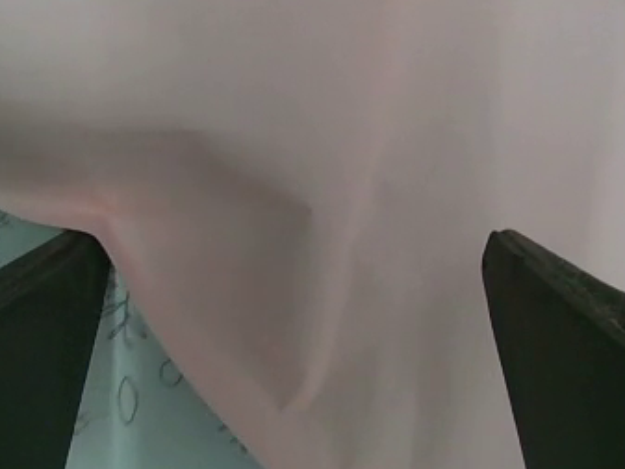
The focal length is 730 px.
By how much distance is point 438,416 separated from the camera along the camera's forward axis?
20.2cm

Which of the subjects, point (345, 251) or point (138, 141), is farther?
point (345, 251)

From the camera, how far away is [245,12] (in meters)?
0.149

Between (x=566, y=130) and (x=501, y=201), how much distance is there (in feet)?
0.086

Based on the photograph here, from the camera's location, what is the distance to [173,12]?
14.1cm

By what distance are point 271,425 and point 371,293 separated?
4.0 cm

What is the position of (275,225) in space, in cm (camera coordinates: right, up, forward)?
(-0.8, 0.2, 16.6)

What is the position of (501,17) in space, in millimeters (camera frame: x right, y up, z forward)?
(46, 53, 174)

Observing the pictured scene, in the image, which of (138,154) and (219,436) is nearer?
(138,154)

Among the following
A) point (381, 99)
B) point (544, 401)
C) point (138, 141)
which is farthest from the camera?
point (381, 99)

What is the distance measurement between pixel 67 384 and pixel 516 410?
0.257 feet

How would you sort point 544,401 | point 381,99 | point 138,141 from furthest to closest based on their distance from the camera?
point 381,99
point 138,141
point 544,401

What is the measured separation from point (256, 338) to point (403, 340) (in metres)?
0.040

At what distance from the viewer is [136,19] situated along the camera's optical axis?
0.138 m

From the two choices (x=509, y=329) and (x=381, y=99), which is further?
(x=381, y=99)

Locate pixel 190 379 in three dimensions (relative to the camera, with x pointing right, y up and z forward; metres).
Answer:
(-0.028, -0.032, 0.169)

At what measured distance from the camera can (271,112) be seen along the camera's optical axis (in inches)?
6.16

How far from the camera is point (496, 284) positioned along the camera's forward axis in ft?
0.470

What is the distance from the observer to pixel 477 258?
192 mm

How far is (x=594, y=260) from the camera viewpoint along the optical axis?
0.209 m

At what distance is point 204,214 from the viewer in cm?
15.9

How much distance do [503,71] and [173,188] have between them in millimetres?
86

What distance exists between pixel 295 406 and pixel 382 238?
0.046m
